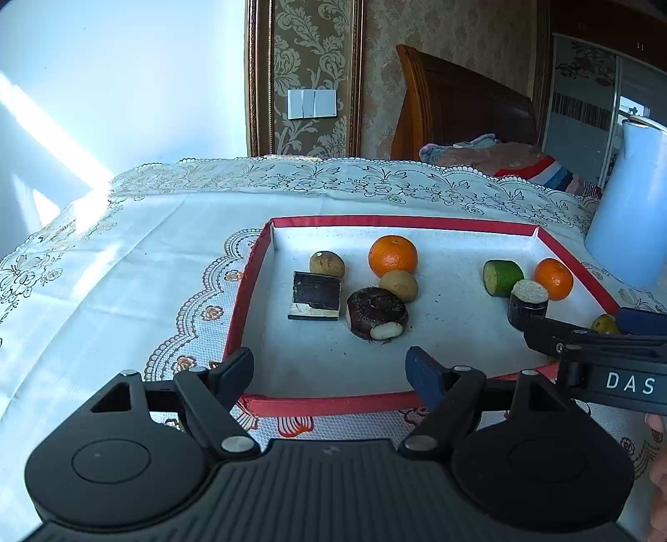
How much farther from the viewer is the point at (425, 154) than the point at (456, 315)? I need it in mm.
=> From the camera, the point at (425, 154) is more distant than the point at (456, 315) by 834 millimeters.
Who's farther from the camera here, the point at (582, 286) or the point at (367, 133)?
=> Of the pair the point at (582, 286) and the point at (367, 133), the one farther out is the point at (367, 133).
Guess how far the point at (268, 122) is from the lens. I need it in mm.
=> The point at (268, 122) lies at roughly 777 millimeters from the camera.
I need to know: is the point at (382, 116) over 560 millimeters from the camera?
=> yes
For this image, determine the depth of the point at (590, 318). I need it in mm.
=> The z-distance from the camera to the point at (590, 318) is 225 millimeters.
